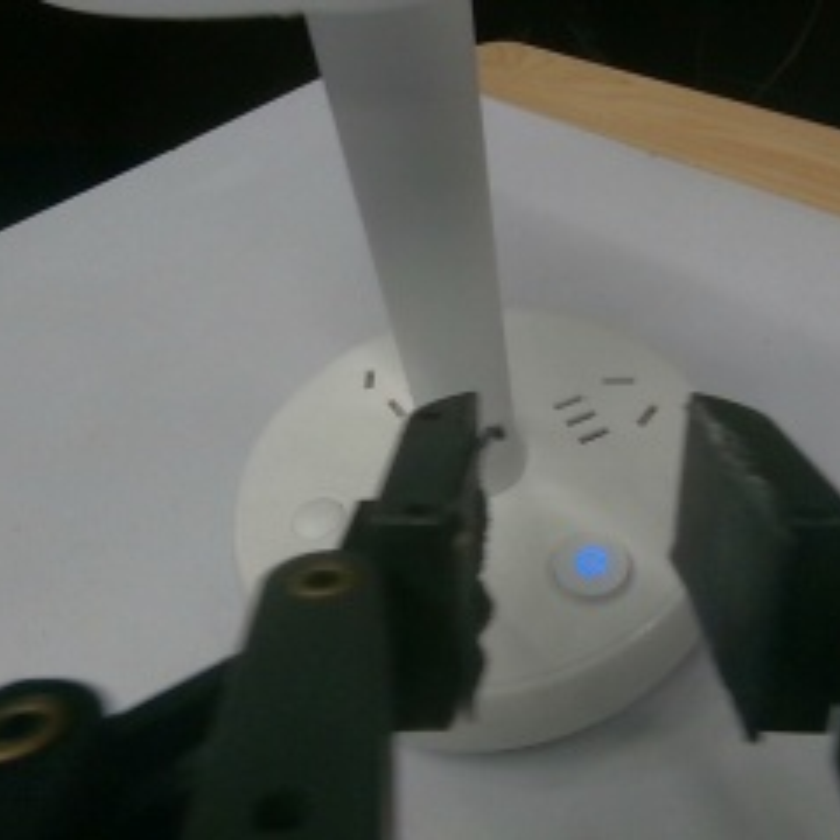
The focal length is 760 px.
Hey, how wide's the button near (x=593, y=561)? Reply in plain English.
Roughly 16 mm.
